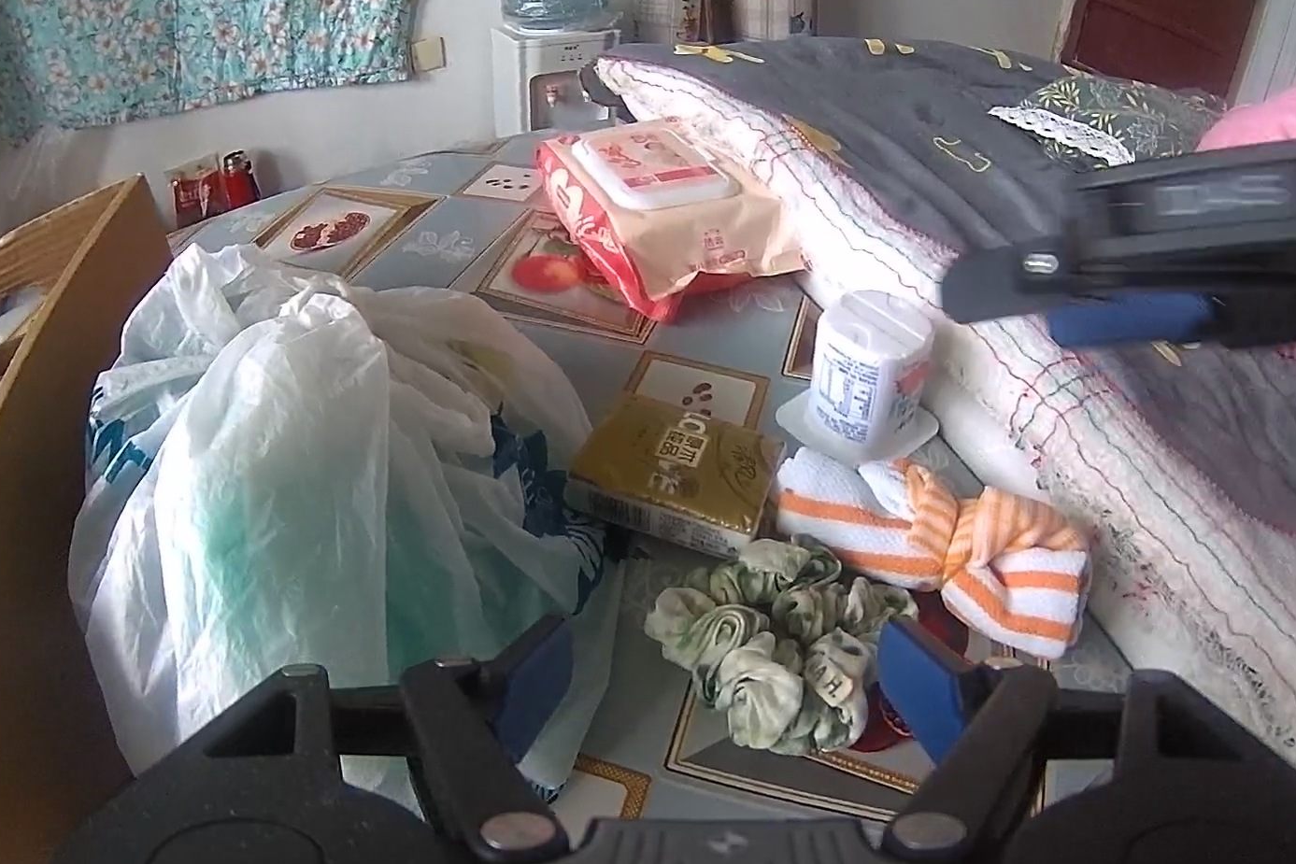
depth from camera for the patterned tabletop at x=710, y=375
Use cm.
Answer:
35.7 centimeters
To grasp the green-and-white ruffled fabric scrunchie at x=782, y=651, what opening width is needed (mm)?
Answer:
73 millimeters
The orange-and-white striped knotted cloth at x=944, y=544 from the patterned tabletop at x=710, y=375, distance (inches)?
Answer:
6.2 inches
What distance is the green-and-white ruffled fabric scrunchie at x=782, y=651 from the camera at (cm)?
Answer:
22.1 centimeters
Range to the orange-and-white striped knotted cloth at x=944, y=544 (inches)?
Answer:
9.9 inches
